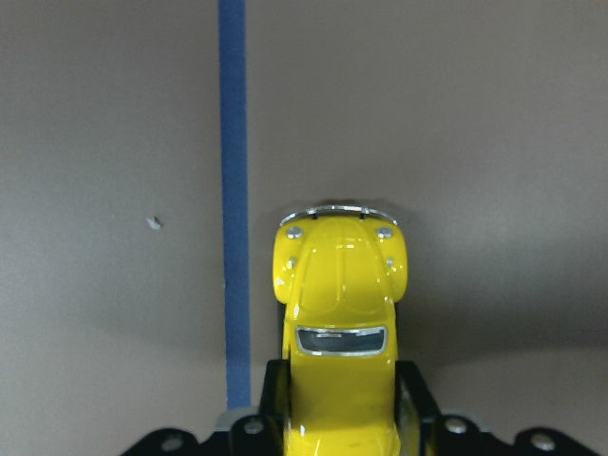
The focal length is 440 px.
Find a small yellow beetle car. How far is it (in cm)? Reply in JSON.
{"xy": [340, 256], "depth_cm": 14.7}
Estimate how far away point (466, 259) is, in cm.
17.3
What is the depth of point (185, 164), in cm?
17.0
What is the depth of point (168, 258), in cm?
17.6
